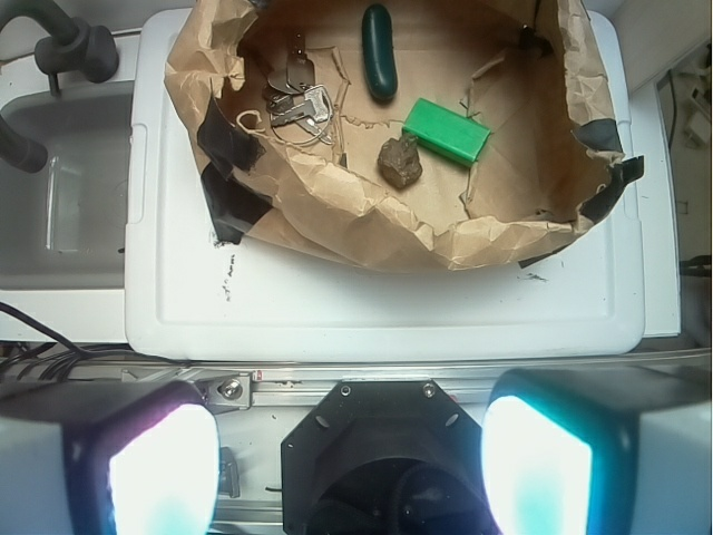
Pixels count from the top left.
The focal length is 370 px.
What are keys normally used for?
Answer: They are normally used for opening and closing locks.
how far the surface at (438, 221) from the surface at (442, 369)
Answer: About 11.6cm apart.
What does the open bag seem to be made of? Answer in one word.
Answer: Paper
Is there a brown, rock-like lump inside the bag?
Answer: Yes, a brown, rock-like lump is in the bag.
